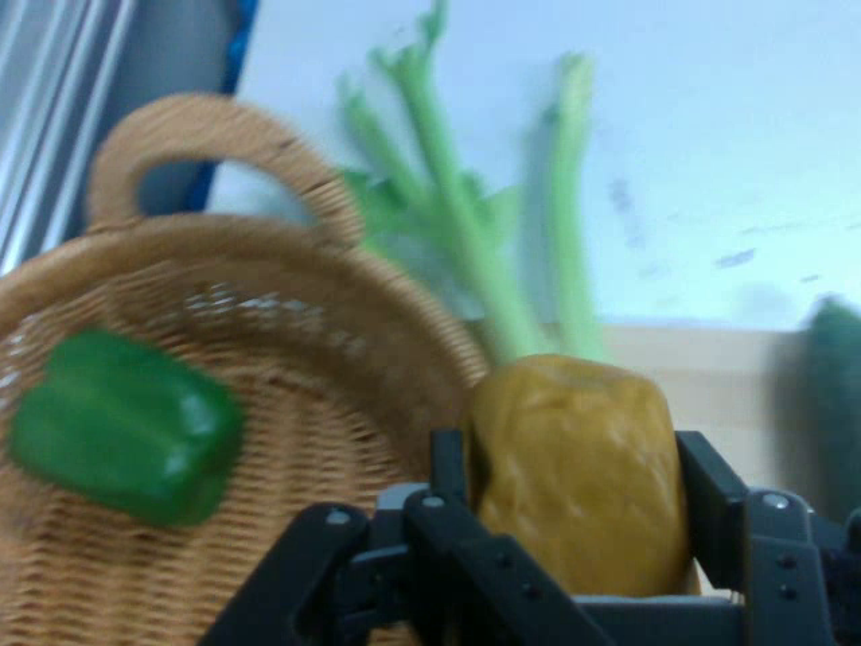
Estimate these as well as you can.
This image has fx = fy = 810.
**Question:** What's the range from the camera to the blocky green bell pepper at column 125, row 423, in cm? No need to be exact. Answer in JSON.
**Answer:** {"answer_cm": 29}

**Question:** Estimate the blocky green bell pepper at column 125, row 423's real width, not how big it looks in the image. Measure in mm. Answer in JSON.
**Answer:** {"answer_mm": 78}

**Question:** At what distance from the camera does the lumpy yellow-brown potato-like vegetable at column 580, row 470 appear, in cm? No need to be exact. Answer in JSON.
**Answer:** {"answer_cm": 16}

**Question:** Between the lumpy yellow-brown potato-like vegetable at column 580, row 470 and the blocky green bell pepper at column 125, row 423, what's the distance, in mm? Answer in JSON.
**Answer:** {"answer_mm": 193}

